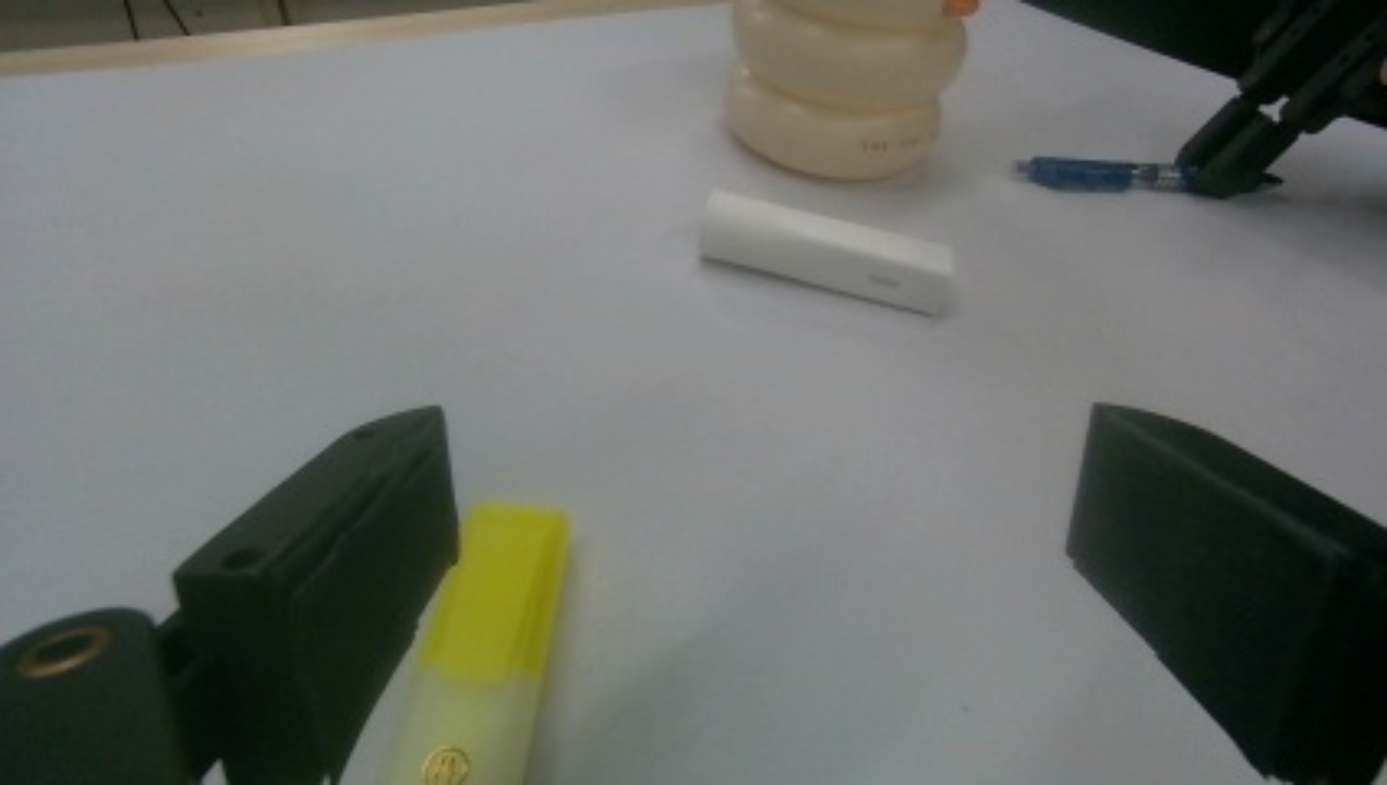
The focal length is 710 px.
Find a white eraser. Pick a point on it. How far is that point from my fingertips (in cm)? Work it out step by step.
Where the fingertips would meet: pixel (755, 440), depth ≈ 11.4 cm
White eraser: pixel (878, 266), depth ≈ 24.6 cm
Forward = object depth - fingertip depth = 24.6 - 11.4 = 13.2 cm
Right of the fingertips ≈ 5.4 cm
Down from the fingertips ≈ -5.1 cm
Straight-line distance = √(forward² + right² + down²) = √(13.2² + 5.4² + (-5.1)²) = 15.1 cm
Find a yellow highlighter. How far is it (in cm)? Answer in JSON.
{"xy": [466, 731], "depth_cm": 12.6}
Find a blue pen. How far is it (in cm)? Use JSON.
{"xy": [1058, 171], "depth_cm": 33.4}
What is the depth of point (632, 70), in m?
0.387
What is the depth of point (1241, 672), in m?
0.069
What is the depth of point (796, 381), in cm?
22.3
